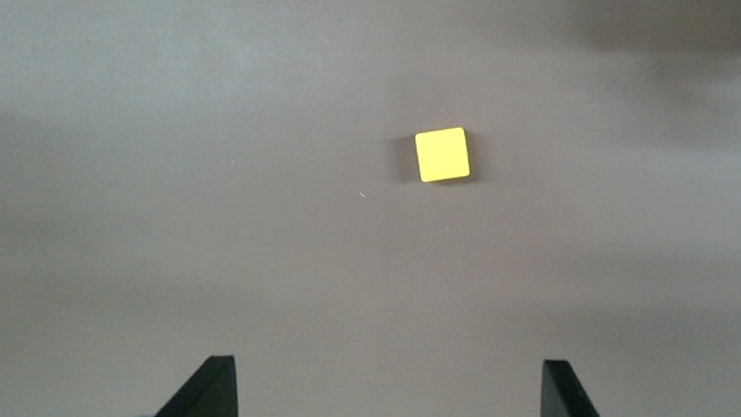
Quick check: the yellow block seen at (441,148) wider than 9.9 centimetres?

no

